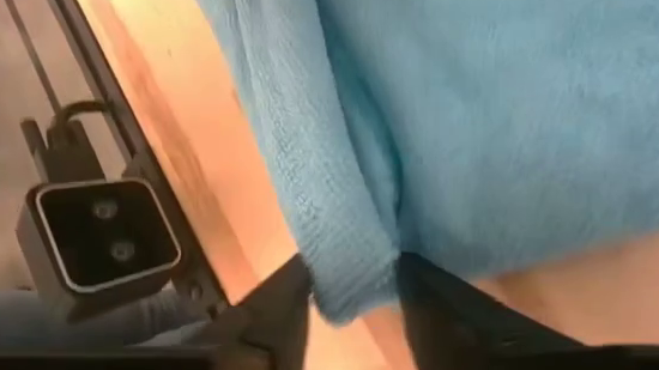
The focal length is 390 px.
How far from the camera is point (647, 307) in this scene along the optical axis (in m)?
0.084

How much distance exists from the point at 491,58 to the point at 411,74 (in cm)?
1.9

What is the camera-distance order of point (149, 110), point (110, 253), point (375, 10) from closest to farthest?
point (375, 10), point (110, 253), point (149, 110)

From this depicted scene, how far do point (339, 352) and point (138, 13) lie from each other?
6.53 inches

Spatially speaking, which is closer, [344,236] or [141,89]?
[344,236]

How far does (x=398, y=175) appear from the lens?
107 mm

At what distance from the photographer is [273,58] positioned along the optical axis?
10.9cm

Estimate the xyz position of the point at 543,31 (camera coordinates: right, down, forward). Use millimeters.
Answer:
(46, -33, 86)

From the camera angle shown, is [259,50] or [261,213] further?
[261,213]

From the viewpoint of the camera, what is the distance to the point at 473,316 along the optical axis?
0.222 ft

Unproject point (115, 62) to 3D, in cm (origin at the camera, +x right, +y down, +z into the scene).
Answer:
(-10.3, -5.9, 18.5)

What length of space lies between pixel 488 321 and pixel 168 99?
15.1cm

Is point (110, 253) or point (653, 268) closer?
point (653, 268)

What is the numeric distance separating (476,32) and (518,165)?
3.2 cm

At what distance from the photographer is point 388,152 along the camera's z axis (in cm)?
10.7

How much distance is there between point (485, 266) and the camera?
9.7 centimetres

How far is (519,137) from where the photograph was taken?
0.089 metres

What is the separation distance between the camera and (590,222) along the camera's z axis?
84 millimetres

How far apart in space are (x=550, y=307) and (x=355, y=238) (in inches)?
1.95

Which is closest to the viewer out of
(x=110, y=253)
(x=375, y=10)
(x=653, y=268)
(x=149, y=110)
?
(x=653, y=268)

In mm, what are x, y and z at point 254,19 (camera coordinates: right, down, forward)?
(-22, -47, 113)

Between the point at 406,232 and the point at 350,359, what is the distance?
1.98 inches

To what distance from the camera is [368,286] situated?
100mm
